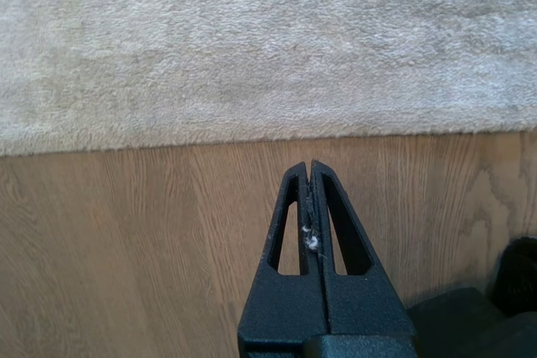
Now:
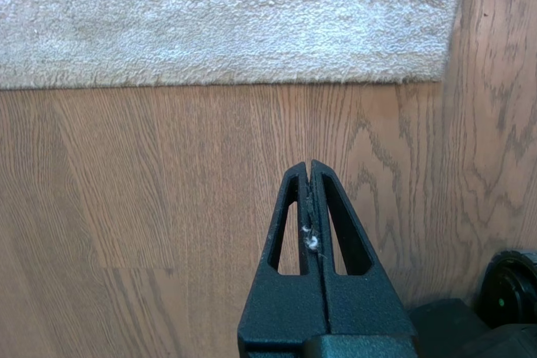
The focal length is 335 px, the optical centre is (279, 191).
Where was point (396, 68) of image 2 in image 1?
[529, 118]
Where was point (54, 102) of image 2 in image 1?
[190, 157]
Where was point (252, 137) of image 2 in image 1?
[376, 182]
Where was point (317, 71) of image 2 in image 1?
[451, 124]
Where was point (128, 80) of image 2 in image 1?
[265, 135]
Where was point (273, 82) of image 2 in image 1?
[406, 134]
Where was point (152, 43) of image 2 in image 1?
[293, 102]
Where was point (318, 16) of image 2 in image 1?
[456, 73]
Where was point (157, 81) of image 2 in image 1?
[293, 135]
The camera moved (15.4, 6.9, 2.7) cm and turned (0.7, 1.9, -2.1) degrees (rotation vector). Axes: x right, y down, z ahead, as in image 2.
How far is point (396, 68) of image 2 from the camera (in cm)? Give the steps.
Same point in image 1: (529, 118)
Lens distortion: small
With the camera's turn undone = (529, 118) rotated by (-0.7, -1.9, 2.1) degrees = (514, 133)
Disparity in x = 514 − 396 = 118 px
Pixels from centre = 514 − 279 = 235 px
Depth = (focal length × move right − pixels from centre × move ahead) ÷ disparity = (335 × 15.4 − 235 × 2.7) ÷ 118 = (5159 − 634.5) ÷ 118 = 4524.5 ÷ 118 = 38.3 cm
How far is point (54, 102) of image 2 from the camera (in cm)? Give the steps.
Same point in image 1: (190, 157)
Lens distortion: small
With the camera's turn undone = (190, 157) rotated by (-0.7, -1.9, 2.1) degrees = (179, 157)
Disparity in x = 179 − 54 = 125 px
Pixels from centre = 179 − 279 = -100 px
Depth = (focal length × move right − pixels from centre × move ahead) ÷ disparity = (335 × 15.4 − (-100) × 2.7) ÷ 125 = (5159 − (-270)) ÷ 125 = 5429 ÷ 125 = 43.4 cm
